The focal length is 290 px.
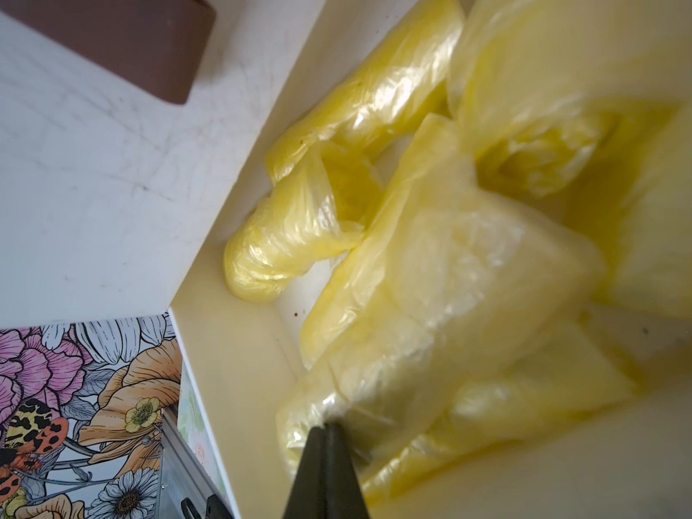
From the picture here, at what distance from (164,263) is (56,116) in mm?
63

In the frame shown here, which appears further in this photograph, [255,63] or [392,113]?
[392,113]

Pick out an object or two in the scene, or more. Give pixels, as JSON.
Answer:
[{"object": "yellow roll", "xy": [434, 314]}]

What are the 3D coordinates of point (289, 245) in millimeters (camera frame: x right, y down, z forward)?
(-24, -5, 122)

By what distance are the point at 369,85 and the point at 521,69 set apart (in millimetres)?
58

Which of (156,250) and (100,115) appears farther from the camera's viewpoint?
(156,250)

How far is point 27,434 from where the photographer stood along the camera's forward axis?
1.261ft

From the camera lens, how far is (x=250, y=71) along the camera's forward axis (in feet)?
0.262

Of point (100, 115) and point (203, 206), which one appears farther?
point (203, 206)

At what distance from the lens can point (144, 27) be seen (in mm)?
57

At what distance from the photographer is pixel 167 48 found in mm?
61

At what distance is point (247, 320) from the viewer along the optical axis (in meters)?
0.172

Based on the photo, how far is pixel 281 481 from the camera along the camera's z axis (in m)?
0.132

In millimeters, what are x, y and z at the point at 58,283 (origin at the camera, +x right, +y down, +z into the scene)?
(-107, 8, 100)

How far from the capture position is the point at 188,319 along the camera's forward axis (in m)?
0.150

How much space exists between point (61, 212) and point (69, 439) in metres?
0.572

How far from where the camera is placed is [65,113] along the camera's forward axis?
0.066 m

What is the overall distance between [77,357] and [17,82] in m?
0.535
